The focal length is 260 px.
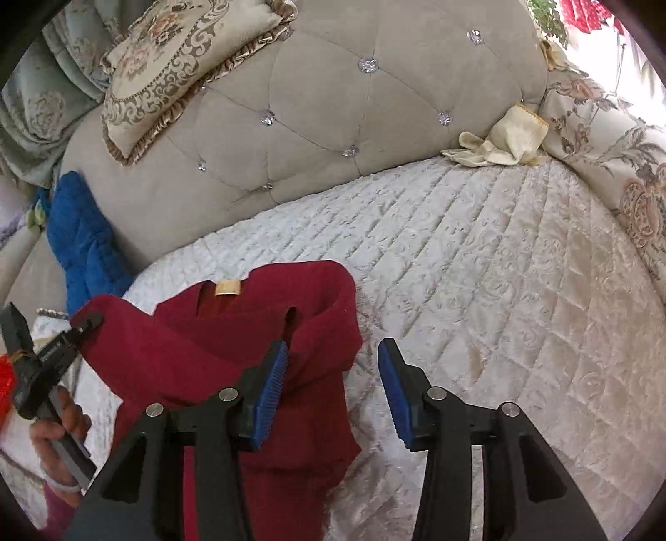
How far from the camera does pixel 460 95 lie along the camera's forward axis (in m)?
0.253

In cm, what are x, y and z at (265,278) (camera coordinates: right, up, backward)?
(-7.6, 0.0, -27.6)

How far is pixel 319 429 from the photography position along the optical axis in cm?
14.3

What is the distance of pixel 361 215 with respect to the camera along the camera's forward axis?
0.295 meters

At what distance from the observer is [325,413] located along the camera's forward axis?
15.0cm

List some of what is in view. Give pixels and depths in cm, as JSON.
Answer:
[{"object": "tufted headboard", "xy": [333, 104], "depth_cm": 28.8}]

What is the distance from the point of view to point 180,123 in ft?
1.088

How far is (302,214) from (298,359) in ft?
0.800

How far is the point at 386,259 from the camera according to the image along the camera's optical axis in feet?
0.773

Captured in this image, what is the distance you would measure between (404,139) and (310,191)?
0.173 metres

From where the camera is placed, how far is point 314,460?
0.425ft

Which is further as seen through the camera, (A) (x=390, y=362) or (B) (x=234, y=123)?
(B) (x=234, y=123)

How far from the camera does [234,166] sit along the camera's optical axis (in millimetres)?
372

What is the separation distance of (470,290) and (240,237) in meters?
0.346

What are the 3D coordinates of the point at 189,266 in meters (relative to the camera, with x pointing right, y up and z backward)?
(-0.269, 0.022, -0.421)

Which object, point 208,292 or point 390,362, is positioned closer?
point 390,362

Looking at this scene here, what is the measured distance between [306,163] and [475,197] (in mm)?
247
